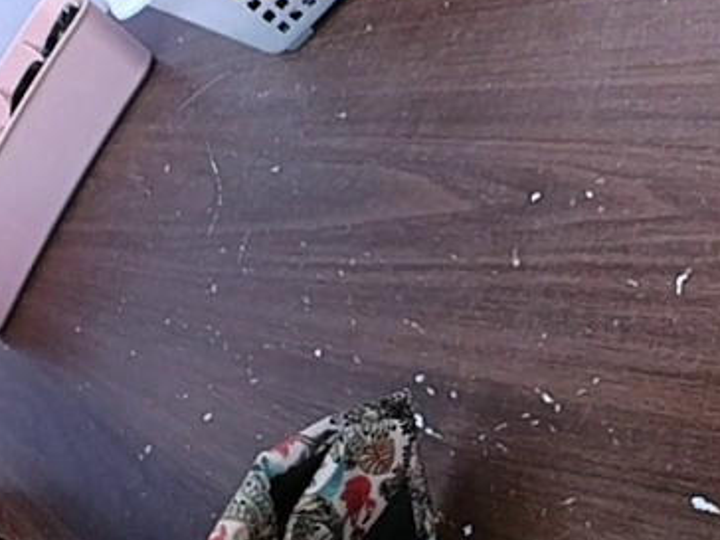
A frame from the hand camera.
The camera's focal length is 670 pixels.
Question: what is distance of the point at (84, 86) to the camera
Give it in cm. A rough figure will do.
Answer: 50 centimeters

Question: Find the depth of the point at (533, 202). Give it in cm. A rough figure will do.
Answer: 24 centimeters

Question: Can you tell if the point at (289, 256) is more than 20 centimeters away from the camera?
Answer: yes

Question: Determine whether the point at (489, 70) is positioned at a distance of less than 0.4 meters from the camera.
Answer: yes

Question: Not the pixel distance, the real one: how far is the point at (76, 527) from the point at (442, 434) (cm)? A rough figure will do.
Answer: 25 centimeters

